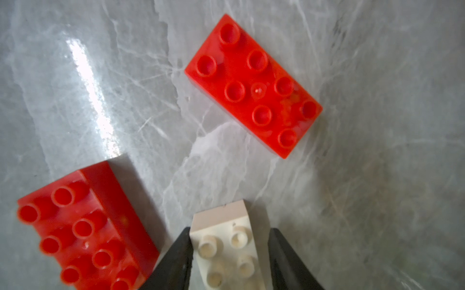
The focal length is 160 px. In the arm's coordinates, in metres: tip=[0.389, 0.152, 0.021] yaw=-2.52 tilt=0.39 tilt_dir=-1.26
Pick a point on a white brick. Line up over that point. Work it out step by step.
White brick: at (221, 250)
Spot straight below the gripper: (232, 237)
Offset right in the image ≈ -0.007 m
Offset up in the image ≈ 0.000 m
Image right, in the arm's axes = (cos(yaw), sin(yaw)) = (cos(-2.52), sin(-2.52)) = (-0.813, -0.582)
Image up, in the arm's axes = (-sin(yaw), cos(yaw)) = (0.582, -0.813)
Move = offset right × image right + offset up × image up = -0.007 × (-0.813, -0.582) + 0.000 × (0.582, -0.813) = (0.006, 0.004) m
Goal = tip + move = (0.389, 0.152) + (0.006, 0.004) = (0.395, 0.156) m
Distance to move = √(0.006² + 0.004²) = 0.007 m
Already lined up (within 0.02 m)? 0.007 < 0.02, so yes
